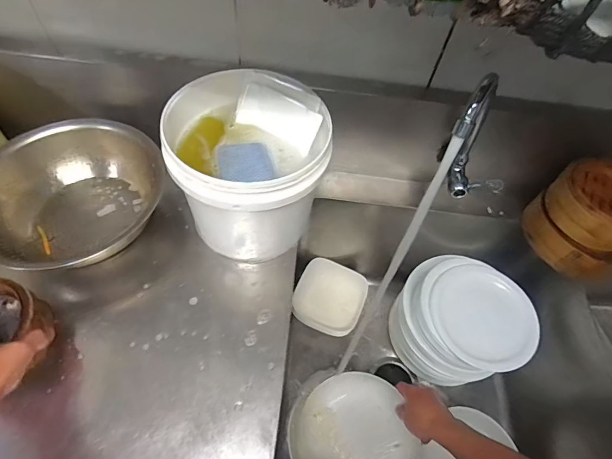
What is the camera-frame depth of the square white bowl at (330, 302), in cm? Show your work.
Edge pixels: (297, 283), (361, 312)
Real size across the view: about 15.9 cm
Size in the image = sqrt((361 - 297)^2 + (312 - 283)^2) = 70 px
Focal length: about 370 px
Depth = focal length * real size / size in the image = 370 * 15.9 / 70 = 84.0 cm
